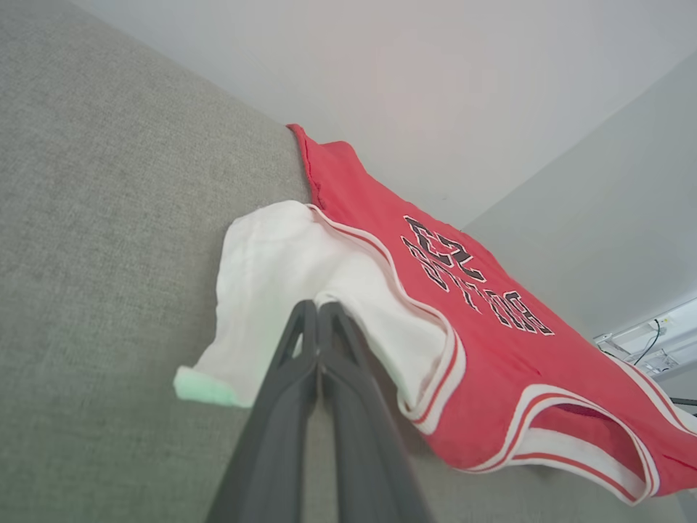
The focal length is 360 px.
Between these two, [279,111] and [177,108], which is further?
[279,111]

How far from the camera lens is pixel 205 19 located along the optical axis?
16.97 inches

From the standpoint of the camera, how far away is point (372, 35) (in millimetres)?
484

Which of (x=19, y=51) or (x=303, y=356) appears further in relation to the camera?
(x=19, y=51)

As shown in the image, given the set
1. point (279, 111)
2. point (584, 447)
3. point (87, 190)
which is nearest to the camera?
point (87, 190)

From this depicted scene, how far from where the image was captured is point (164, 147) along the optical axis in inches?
8.47

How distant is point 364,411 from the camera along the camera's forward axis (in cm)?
6.6

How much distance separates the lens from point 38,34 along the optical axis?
0.21 metres

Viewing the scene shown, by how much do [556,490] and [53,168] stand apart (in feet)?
1.25

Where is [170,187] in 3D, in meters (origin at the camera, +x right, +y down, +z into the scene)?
(-0.103, -0.043, 0.198)

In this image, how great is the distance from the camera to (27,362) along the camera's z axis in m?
0.12

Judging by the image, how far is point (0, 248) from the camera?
0.13m

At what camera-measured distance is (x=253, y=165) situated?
0.853 ft

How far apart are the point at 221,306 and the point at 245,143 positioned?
157mm

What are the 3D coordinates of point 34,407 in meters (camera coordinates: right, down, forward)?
(-0.106, 0.049, 0.112)

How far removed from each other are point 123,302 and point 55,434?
0.05m

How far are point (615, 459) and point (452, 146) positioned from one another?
1.717ft

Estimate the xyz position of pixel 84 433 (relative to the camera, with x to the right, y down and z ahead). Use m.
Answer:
(-0.091, 0.060, 0.117)

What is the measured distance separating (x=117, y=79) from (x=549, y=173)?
0.72 metres

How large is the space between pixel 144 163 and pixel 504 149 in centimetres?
63.1

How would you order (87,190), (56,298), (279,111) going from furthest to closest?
(279,111) > (87,190) > (56,298)

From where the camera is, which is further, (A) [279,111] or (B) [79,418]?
(A) [279,111]

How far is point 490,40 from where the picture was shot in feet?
1.68
